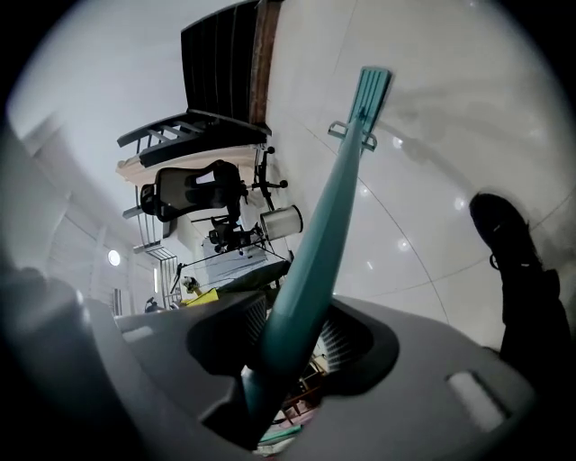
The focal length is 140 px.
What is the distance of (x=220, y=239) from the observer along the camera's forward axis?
94.88 inches

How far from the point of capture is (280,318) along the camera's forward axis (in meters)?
0.075

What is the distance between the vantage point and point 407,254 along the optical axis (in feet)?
1.190

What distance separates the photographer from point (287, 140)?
35.16 inches

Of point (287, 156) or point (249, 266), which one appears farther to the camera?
point (249, 266)

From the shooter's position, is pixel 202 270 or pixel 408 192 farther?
pixel 202 270

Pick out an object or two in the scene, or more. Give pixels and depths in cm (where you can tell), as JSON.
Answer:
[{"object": "black office chair", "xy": [193, 192], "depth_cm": 89.4}, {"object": "dark slatted structure", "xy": [226, 55]}]

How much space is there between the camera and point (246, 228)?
70.94 inches

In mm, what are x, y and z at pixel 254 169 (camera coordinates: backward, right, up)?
(-1747, -485, 789)

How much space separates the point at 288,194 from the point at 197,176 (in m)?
0.748

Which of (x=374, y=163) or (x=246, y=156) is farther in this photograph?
(x=246, y=156)

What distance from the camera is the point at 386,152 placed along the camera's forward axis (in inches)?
13.76

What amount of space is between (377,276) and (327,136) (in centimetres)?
66.5

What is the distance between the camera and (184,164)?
1108 millimetres

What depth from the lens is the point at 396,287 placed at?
0.412 meters

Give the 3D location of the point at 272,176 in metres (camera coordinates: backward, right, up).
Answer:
(-1.349, -0.181, 0.531)

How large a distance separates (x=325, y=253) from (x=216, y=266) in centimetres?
379.0

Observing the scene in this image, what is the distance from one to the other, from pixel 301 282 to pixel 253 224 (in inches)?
71.38
